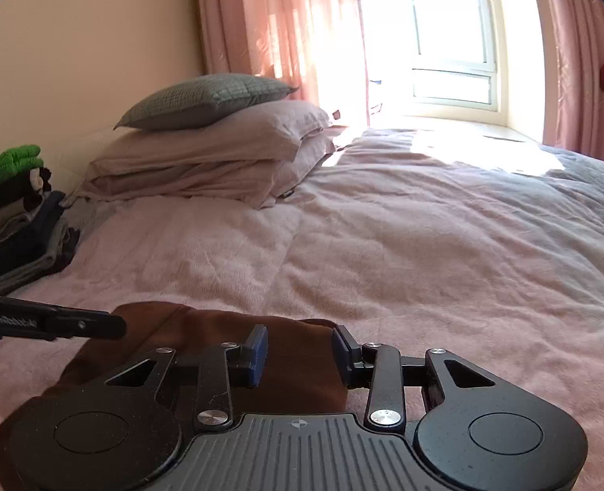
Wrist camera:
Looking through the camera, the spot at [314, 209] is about 50.4 cm away.
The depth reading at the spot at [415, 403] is 16.2 cm.
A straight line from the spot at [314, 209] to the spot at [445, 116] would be 209.3 cm long.
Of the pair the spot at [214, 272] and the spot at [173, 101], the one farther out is the spot at [173, 101].
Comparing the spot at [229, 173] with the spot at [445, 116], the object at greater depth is the spot at [445, 116].
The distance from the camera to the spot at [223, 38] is 147.3 cm.
